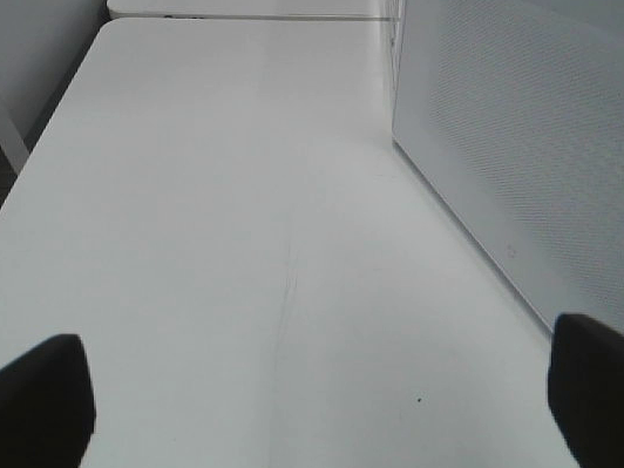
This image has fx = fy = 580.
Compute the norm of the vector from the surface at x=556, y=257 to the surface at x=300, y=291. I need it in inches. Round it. About 7 in.
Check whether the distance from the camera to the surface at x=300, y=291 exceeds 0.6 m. Nope.
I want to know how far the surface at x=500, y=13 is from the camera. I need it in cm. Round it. About 35 cm.
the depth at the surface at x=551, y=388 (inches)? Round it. About 5 in.
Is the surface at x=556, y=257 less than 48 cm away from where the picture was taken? Yep.
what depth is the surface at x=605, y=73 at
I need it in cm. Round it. About 29 cm.
